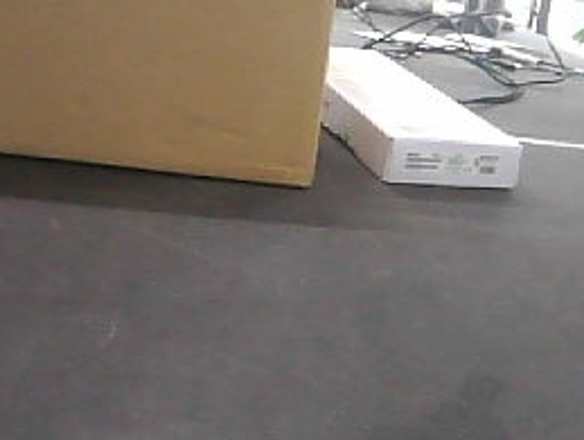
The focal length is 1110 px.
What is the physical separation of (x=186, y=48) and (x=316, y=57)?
0.113 metres

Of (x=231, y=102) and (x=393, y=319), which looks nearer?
(x=393, y=319)

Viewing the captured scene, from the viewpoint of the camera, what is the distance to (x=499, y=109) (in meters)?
1.577

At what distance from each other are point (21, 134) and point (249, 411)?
50.5 centimetres

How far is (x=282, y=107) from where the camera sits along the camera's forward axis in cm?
98.9

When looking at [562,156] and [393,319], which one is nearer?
[393,319]

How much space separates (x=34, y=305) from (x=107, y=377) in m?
0.111

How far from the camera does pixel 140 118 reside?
3.239 ft

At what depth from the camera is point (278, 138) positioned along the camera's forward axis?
3.274 feet

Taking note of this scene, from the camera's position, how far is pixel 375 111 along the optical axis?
3.824 feet

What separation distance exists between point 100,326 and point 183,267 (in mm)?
127

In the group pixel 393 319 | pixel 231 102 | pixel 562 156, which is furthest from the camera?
pixel 562 156

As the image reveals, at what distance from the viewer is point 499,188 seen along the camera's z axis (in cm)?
110.8

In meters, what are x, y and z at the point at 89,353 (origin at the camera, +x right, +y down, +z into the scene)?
(-0.112, 0.074, 0.616)

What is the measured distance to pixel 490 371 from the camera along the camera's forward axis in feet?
2.147

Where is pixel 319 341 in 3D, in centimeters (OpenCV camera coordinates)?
(1.7, 7.4, 66.9)

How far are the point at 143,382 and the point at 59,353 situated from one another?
56mm

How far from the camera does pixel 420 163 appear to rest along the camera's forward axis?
1075 mm

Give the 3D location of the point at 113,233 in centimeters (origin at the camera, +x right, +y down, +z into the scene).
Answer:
(-13.1, 1.0, 82.8)

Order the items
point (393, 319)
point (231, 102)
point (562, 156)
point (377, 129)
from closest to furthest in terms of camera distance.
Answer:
point (393, 319) < point (231, 102) < point (377, 129) < point (562, 156)

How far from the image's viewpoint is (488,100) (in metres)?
1.600

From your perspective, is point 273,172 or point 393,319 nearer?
point 393,319

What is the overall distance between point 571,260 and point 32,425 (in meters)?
0.513
